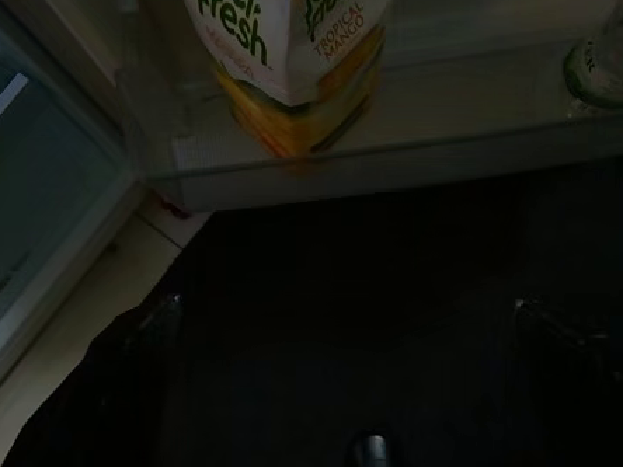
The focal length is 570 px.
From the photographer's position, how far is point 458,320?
0.664 metres

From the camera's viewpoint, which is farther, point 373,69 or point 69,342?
point 69,342

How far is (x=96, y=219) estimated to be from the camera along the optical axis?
0.618 metres

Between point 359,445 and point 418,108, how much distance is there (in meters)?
0.424

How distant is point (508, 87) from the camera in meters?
0.354

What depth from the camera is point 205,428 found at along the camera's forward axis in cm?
64.7

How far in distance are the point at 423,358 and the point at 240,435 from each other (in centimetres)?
22.8

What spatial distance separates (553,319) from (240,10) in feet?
0.561

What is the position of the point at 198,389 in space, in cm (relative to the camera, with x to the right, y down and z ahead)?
(-13.3, 18.3, 65.7)

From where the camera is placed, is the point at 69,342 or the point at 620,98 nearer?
the point at 620,98

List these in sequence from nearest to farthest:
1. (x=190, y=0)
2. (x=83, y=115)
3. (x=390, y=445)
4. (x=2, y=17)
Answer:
1. (x=190, y=0)
2. (x=2, y=17)
3. (x=83, y=115)
4. (x=390, y=445)

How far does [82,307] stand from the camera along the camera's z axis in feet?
2.209

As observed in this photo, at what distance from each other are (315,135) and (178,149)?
0.104 meters

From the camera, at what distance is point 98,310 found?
2.209ft

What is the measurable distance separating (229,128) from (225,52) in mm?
109

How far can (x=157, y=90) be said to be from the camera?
0.315m

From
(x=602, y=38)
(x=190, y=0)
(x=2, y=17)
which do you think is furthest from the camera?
(x=2, y=17)

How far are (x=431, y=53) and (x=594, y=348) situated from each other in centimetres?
31.0

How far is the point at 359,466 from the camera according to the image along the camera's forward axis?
62.7cm

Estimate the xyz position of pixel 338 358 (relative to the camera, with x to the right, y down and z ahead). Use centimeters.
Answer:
(3.1, 14.6, 65.9)

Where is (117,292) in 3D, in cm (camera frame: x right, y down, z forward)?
(-23.5, 7.1, 67.8)

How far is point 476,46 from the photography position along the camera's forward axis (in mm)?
363

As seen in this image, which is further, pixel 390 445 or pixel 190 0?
pixel 390 445
